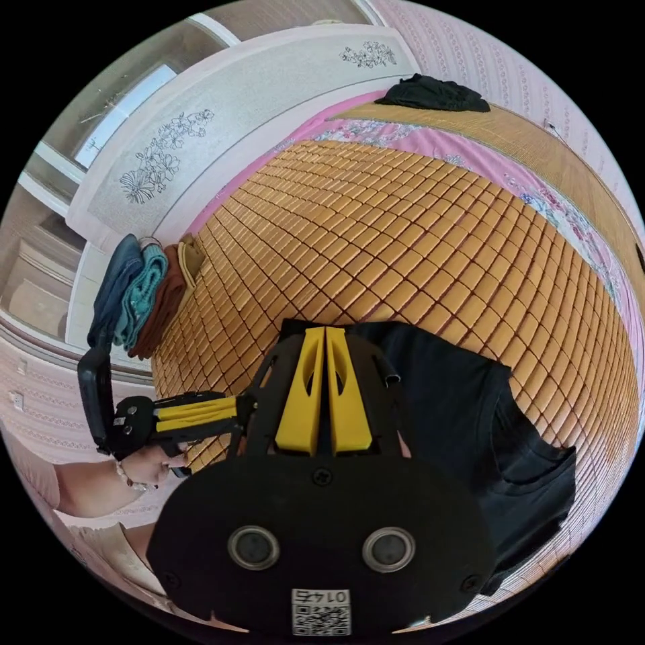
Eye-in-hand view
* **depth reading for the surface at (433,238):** 0.185 metres
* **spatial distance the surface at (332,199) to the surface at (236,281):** 0.211 metres
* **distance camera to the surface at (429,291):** 0.173 metres
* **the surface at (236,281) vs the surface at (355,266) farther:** the surface at (236,281)
